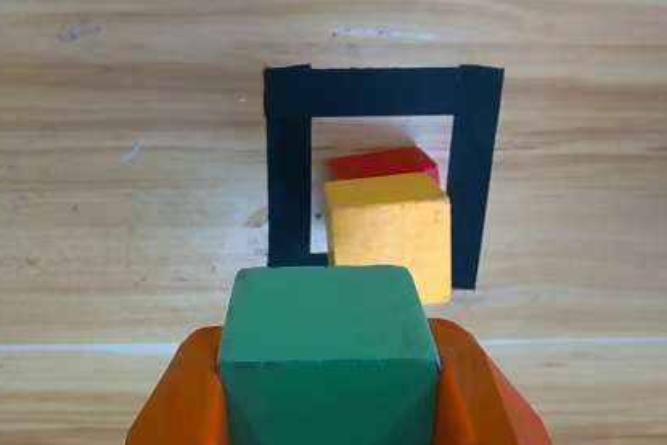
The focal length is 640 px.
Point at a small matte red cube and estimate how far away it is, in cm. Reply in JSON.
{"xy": [399, 161], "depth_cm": 26.4}
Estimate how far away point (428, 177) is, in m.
0.237
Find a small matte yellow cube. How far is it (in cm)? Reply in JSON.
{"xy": [391, 219], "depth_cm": 21.3}
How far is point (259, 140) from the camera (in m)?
0.279
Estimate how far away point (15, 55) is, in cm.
26.3
